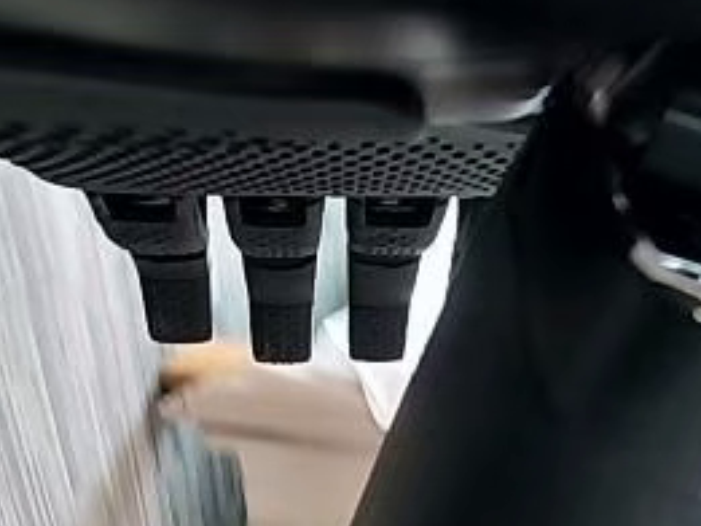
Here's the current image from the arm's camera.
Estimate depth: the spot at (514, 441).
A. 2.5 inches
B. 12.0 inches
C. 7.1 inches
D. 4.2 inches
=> A
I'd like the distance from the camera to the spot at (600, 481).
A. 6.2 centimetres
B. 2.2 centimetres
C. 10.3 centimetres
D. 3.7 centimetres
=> A
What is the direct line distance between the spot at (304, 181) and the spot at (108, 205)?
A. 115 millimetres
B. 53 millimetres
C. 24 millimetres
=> B
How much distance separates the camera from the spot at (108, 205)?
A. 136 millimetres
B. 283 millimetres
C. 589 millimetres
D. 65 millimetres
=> A
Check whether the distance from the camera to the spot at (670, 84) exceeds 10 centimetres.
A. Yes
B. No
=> B
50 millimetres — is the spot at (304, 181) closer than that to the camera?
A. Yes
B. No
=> B
